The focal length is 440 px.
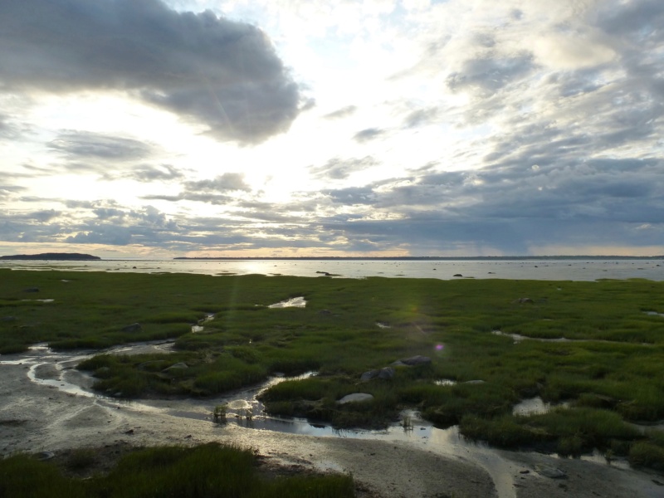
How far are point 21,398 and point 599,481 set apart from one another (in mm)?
16887

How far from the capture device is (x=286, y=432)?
1230 cm

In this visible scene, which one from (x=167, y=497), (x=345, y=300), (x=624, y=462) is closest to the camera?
(x=167, y=497)

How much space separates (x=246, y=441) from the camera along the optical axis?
11320mm

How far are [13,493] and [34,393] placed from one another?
29.1ft

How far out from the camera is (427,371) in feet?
59.0

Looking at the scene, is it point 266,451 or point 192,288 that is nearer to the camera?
point 266,451

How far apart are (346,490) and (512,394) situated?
29.2ft

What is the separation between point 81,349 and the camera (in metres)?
23.6

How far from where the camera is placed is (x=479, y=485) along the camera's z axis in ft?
30.0

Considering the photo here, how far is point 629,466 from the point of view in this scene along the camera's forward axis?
10.1 m

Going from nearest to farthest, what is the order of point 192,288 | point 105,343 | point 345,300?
point 105,343 < point 345,300 < point 192,288

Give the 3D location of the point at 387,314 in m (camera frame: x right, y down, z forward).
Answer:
(4.61, 5.44, 36.62)

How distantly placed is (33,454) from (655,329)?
31525mm

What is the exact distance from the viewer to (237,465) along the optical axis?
9.16 m

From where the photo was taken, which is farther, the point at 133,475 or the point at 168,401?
the point at 168,401

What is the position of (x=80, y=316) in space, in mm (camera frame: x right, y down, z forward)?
(-18920, 5098, 33031)

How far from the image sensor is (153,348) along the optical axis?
24.2 meters

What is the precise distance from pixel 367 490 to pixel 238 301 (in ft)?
130

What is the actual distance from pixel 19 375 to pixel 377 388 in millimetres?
14400

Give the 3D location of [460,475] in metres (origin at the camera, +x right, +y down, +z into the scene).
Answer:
(2.81, 4.96, 9.61)

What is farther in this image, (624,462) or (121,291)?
(121,291)

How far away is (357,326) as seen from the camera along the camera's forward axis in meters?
30.5
